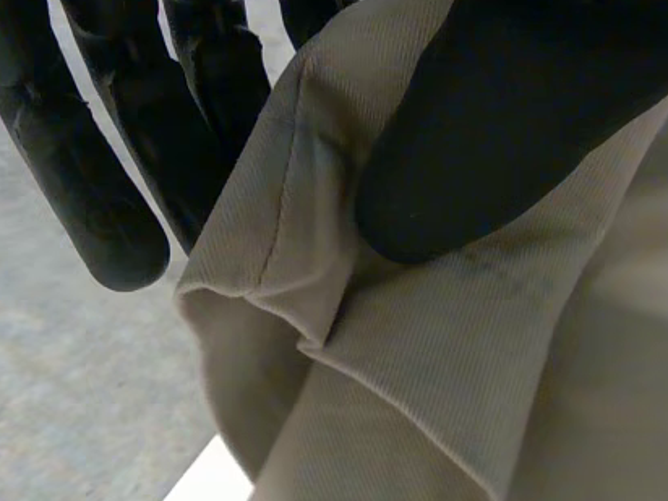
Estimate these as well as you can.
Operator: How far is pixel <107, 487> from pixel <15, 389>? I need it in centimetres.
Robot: approx 10.4cm
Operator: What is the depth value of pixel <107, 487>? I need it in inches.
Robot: It's 18.9in away.
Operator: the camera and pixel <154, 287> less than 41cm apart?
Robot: no
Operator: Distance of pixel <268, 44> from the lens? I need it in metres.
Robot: The depth is 0.596m.
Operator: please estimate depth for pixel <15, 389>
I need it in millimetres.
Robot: 459mm from the camera.
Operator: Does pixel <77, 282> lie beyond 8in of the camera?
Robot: yes
